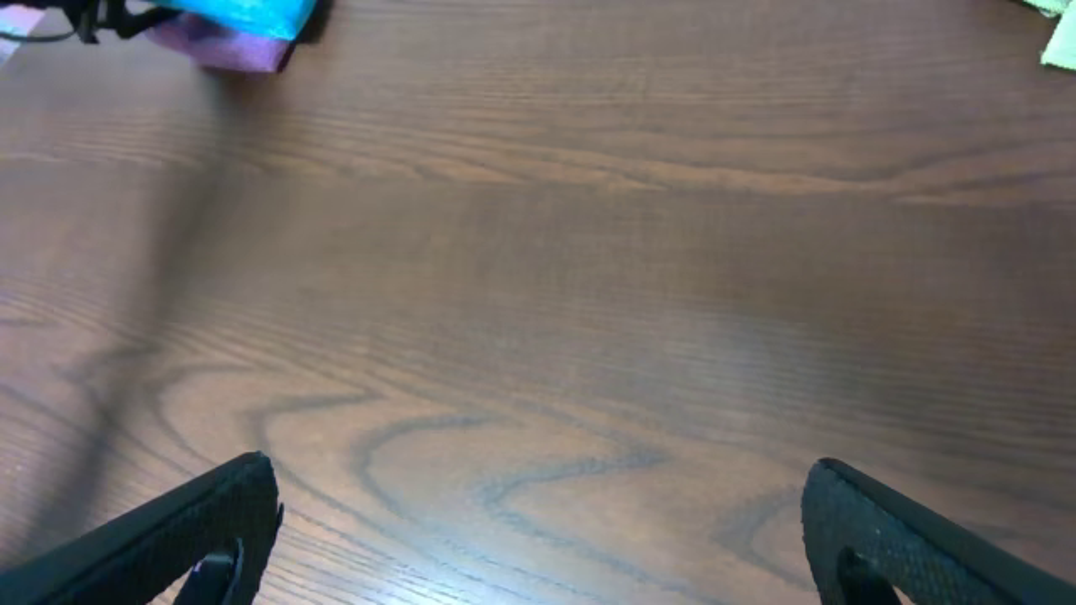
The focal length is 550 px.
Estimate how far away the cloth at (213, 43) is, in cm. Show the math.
Actual span ≈ 13.2 cm
Opposite edges: (156, 27), (280, 63)
Apparent span = √((280 - 156)² + (63 - 27)²) = 129 px
Distance = focal length · actual span / apparent span = 550 · 13.2 / 129 = 56.3 cm
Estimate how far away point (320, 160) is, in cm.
49.1
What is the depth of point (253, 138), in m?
0.532
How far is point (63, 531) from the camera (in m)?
0.402
